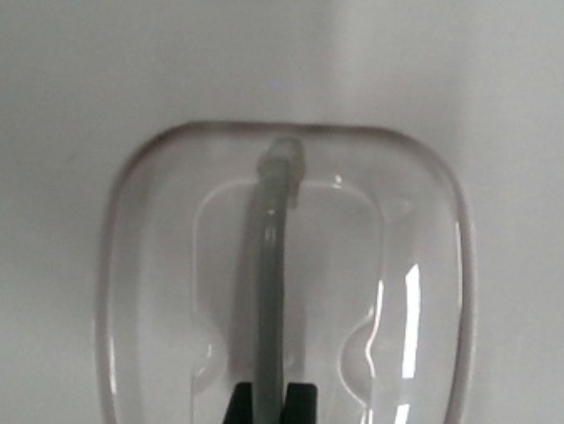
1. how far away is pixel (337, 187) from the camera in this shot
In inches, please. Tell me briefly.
In this image, the depth of pixel (337, 187) is roughly 6.4 in.
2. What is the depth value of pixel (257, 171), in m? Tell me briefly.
In this image, the depth of pixel (257, 171) is roughly 0.161 m.
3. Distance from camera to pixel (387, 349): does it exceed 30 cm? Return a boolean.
false
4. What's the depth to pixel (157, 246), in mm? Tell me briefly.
The camera is separated from pixel (157, 246) by 168 mm.
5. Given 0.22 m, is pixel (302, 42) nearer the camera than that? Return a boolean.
true
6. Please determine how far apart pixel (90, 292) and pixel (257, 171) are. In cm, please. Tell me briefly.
The distance from pixel (90, 292) to pixel (257, 171) is 5.3 cm.
